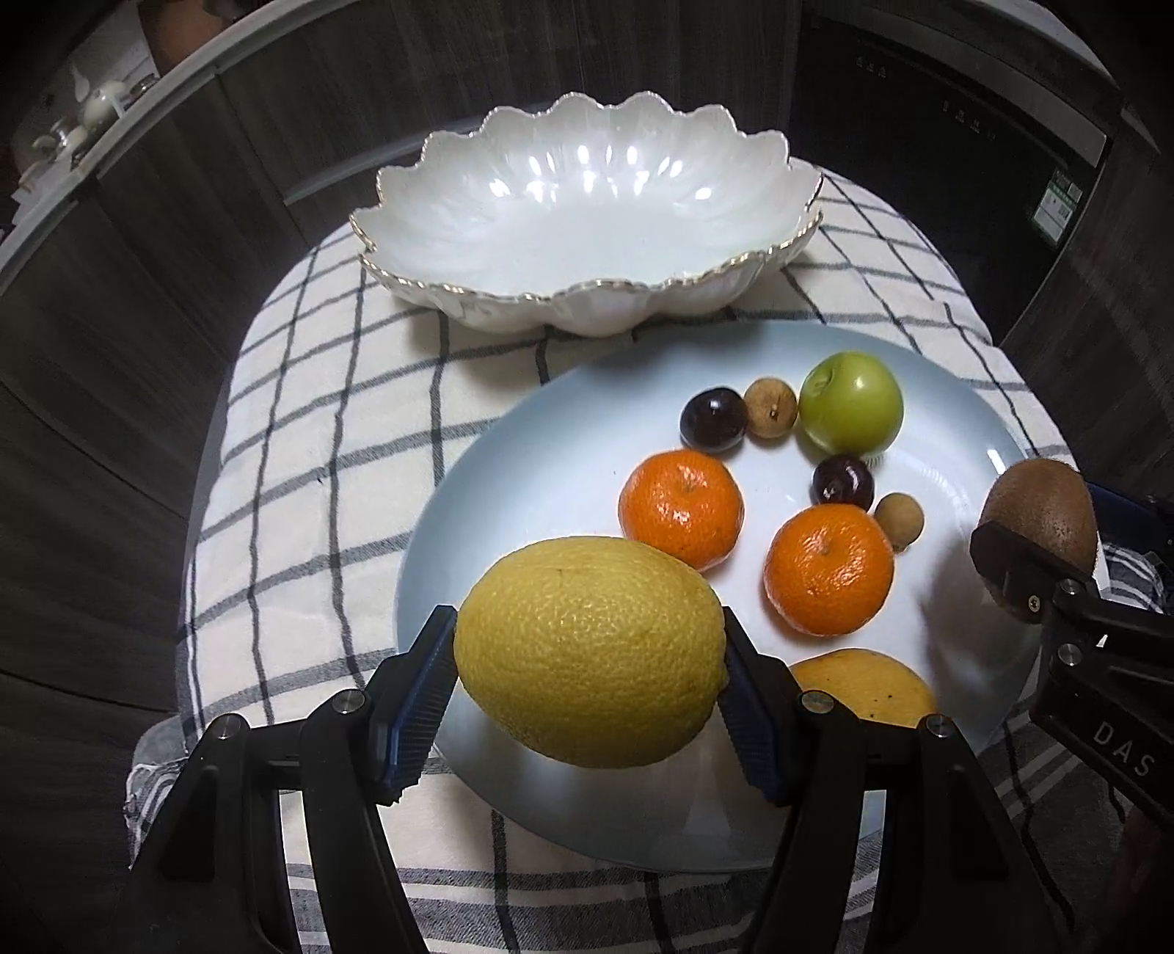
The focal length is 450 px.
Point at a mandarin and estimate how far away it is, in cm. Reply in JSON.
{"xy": [679, 501], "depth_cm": 15.0}
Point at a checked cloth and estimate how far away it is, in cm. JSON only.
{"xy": [356, 395], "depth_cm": 23.8}
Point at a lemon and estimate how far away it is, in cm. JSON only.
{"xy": [588, 643], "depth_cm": 7.6}
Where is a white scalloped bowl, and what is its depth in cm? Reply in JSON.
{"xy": [580, 216], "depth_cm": 28.5}
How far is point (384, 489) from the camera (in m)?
0.210
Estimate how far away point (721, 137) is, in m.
0.251
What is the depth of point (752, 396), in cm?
18.6
